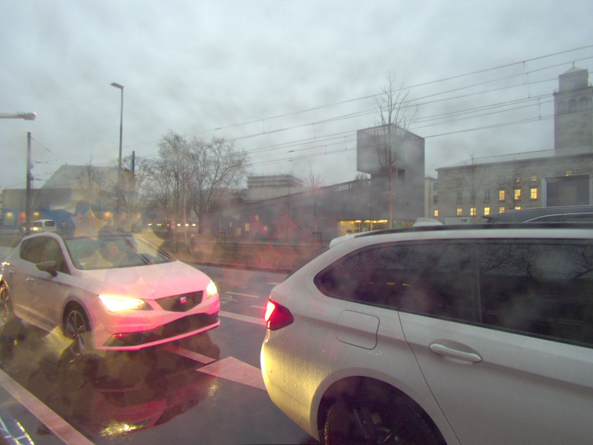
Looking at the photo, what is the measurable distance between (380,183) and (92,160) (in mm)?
30410

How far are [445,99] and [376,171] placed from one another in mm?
46476

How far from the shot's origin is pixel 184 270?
491cm

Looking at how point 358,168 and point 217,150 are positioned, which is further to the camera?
point 217,150

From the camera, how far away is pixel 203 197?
74.3 metres

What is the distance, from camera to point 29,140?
32970 millimetres

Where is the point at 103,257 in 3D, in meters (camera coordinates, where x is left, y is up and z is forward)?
(3.09, -0.54, 5.81)

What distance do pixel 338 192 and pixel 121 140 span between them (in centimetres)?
3167

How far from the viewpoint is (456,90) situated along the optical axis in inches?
79.7

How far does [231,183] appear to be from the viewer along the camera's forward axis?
7734 cm

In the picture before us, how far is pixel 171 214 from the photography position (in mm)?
59862

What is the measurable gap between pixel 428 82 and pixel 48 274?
16.2ft

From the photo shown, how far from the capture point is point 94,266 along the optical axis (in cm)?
652

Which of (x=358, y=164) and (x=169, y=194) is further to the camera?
(x=169, y=194)

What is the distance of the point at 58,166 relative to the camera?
3498cm

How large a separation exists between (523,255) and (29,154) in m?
40.6

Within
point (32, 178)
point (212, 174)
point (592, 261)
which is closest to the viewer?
point (592, 261)

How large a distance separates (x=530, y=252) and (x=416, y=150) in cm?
4893

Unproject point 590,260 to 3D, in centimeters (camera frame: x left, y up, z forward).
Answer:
(-126, -16, 163)

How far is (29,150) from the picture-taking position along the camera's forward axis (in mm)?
32831

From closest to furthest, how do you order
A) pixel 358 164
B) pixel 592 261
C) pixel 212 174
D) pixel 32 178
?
pixel 592 261 < pixel 32 178 < pixel 358 164 < pixel 212 174

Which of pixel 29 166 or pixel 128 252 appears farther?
pixel 29 166

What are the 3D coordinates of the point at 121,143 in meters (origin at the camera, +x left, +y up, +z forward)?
(9.26, 4.07, 19.23)
